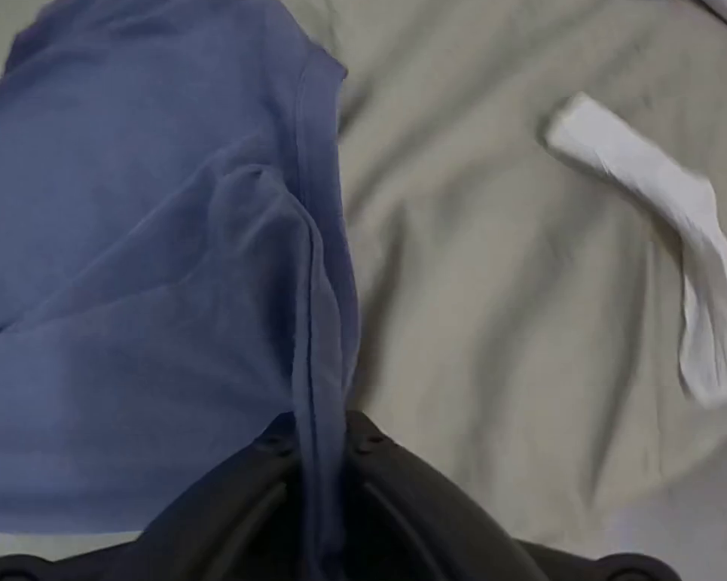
> Which is more close to camera, the surface at x=637, y=406 or the surface at x=141, y=330?
The surface at x=637, y=406 is the nearer one.
> Guess how far the surface at x=212, y=296 is from the lens.
Looks like 180 mm.
> What is the depth value of the surface at x=545, y=129?
Depth: 180 mm.
> From this vantage point, how far off is the surface at x=150, y=190?
Approximately 202 mm.
> Let me know the depth of the surface at x=189, y=315.
Roughly 180 mm from the viewpoint.
> Range to the surface at x=28, y=355?
It's about 181 mm away.
